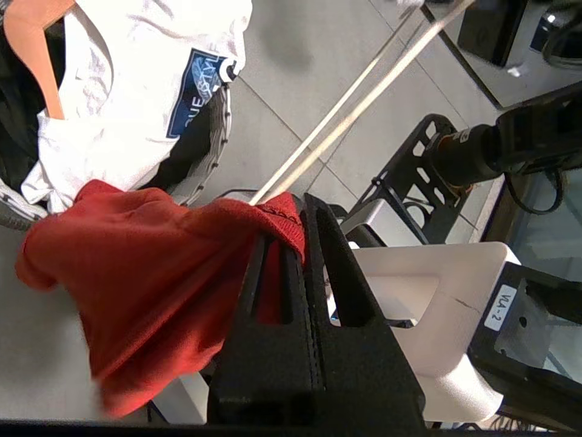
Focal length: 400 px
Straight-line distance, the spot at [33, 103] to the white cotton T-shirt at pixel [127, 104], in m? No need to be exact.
About 0.12 m, straight-line.
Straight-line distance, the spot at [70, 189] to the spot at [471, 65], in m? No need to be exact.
About 1.63 m, straight-line.
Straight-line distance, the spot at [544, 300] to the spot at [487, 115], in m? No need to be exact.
About 1.56 m, straight-line.
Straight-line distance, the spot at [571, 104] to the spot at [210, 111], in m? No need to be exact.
About 0.48 m, straight-line.
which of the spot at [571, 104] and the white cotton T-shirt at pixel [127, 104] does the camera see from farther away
The white cotton T-shirt at pixel [127, 104] is the farther one.
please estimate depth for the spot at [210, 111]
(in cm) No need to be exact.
64 cm from the camera.
